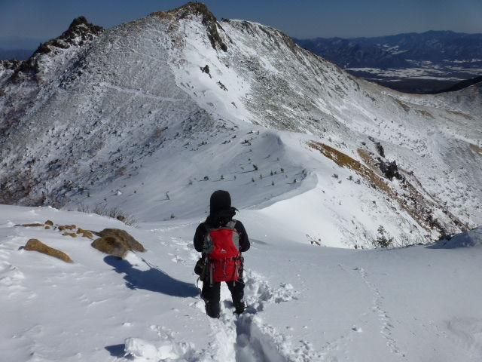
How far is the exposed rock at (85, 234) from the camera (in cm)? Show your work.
Endpoints: (76, 231), (93, 236)
True size: about 28.6 cm
Size in pixels = sqrt((93 - 76)^2 + (236 - 231)^2) = 18 px
Focal length: about 350 px
Distance from the camera = focal length * true size / size in pixels = 350 * 28.6 / 18 = 556.1 cm
